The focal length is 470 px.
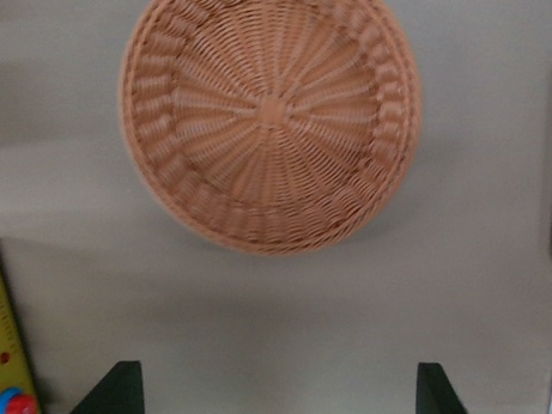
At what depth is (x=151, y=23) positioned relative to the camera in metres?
0.44

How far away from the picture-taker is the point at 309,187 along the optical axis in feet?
1.70

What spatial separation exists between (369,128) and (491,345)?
0.33 metres

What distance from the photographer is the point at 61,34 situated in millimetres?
505

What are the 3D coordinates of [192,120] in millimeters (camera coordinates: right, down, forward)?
(-88, -93, 509)

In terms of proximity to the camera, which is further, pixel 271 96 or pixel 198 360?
pixel 198 360

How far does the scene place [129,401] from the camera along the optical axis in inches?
5.60

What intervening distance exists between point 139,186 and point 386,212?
0.29 m

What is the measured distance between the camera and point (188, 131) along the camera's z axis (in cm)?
51.3

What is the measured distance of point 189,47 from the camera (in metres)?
0.48

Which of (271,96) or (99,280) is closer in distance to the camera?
(271,96)

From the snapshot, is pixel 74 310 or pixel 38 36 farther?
pixel 74 310

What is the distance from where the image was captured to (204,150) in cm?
51.8

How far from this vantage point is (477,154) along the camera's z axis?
0.50 meters

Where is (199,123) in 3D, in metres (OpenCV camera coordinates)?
(-0.081, -0.089, 0.510)

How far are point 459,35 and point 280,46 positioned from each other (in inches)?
7.25

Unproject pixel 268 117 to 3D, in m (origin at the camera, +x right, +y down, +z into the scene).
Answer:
(-0.007, -0.094, 0.497)

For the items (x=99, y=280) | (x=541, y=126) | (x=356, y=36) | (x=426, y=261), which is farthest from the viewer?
(x=99, y=280)

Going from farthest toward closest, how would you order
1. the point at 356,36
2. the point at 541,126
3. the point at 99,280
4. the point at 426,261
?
the point at 99,280, the point at 426,261, the point at 541,126, the point at 356,36

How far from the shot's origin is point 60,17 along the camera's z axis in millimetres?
500

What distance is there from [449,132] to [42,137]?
0.45 m

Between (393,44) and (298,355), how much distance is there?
39.8 cm

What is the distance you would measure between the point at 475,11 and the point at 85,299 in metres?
0.56
